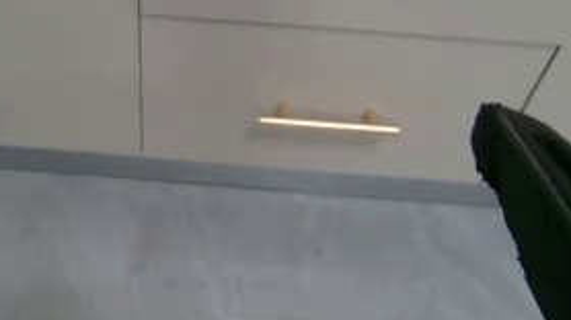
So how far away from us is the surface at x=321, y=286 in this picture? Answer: 808 mm
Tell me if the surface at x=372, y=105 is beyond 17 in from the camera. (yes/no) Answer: yes
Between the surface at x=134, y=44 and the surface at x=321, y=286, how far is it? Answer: 355 mm
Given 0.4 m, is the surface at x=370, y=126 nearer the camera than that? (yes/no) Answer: no
